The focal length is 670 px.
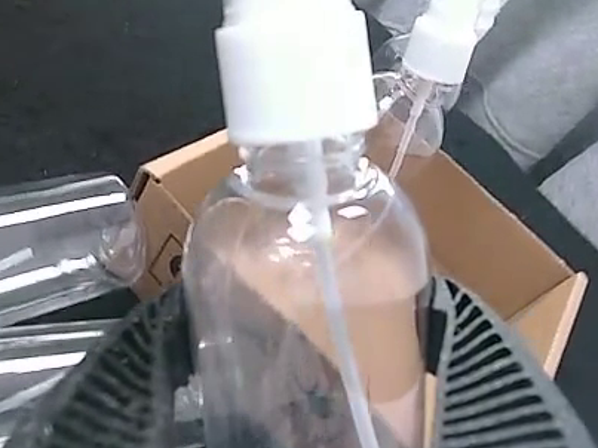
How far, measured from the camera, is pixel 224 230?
122 mm

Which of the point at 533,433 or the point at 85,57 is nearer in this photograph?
the point at 533,433

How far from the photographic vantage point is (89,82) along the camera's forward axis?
0.316 m

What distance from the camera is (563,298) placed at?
29.9 centimetres

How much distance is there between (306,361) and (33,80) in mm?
233

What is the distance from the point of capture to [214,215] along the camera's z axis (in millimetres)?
126

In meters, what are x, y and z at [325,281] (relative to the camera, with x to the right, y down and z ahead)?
(0.005, 0.010, 0.116)

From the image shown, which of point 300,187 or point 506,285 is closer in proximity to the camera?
point 300,187

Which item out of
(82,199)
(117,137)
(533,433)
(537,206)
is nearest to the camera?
(533,433)

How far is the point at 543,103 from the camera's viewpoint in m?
0.478

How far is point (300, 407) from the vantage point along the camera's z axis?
0.121 metres

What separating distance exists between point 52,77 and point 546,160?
13.58 inches

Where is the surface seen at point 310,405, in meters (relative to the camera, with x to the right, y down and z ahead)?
(0.002, 0.032, 0.121)

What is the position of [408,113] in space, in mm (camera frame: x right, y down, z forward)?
(44, -45, 270)

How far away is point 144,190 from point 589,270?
0.304 m

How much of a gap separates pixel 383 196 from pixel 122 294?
0.159 meters

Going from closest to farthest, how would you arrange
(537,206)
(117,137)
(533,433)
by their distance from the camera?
(533,433) → (117,137) → (537,206)

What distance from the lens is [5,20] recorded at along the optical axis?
1.035ft

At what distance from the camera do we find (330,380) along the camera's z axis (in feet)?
0.391

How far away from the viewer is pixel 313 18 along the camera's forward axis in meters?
0.108

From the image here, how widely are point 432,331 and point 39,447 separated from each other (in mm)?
71

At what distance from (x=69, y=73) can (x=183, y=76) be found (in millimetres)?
60

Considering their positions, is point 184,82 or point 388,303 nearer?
point 388,303
